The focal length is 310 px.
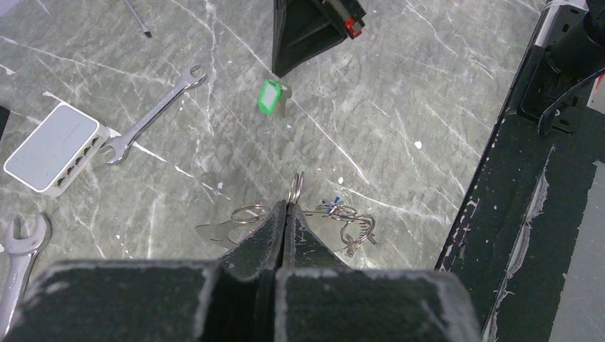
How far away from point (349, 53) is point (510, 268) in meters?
0.33

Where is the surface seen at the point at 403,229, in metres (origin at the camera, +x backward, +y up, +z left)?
(-0.343, -0.063, -0.113)

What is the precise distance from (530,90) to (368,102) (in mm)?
204

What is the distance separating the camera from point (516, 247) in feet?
1.08

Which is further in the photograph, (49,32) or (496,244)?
(49,32)

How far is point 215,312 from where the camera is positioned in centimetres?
3.6

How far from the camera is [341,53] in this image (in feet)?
1.39

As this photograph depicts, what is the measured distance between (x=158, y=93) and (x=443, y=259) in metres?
0.41

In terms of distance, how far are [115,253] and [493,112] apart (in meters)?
0.48

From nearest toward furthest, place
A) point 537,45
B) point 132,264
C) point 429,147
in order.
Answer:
1. point 132,264
2. point 429,147
3. point 537,45

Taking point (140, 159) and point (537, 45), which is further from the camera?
point (537, 45)

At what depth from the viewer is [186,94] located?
1.344ft

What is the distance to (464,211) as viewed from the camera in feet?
1.14

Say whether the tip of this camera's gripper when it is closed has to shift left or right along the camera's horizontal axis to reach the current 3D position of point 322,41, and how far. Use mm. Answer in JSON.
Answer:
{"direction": "right", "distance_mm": 26}

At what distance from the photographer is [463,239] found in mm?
337

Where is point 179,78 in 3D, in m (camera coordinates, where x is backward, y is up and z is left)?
(-0.419, 0.130, 0.167)

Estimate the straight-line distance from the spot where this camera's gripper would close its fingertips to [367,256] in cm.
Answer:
21.4

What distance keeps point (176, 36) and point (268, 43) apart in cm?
13.5

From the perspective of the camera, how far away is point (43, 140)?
36.8cm

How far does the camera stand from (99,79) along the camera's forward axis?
421 mm

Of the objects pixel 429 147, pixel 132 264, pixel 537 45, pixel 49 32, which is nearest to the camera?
pixel 132 264

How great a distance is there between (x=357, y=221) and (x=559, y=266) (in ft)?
0.71

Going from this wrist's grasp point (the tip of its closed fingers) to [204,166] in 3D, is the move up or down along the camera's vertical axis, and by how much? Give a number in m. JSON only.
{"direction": "up", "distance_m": 0.026}

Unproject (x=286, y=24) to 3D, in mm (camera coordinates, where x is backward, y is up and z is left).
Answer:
(-265, 129, 13)

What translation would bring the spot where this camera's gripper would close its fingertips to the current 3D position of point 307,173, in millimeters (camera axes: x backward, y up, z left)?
(-218, 17, -13)

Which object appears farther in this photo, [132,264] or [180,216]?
[180,216]

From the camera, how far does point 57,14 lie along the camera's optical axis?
1.520ft
